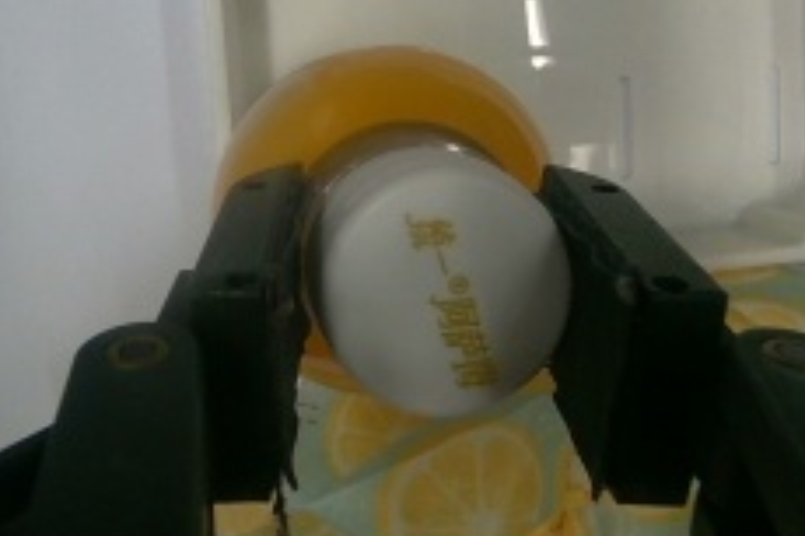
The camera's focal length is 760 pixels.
The estimated width of the white cap at [442, 260] is 30 mm.
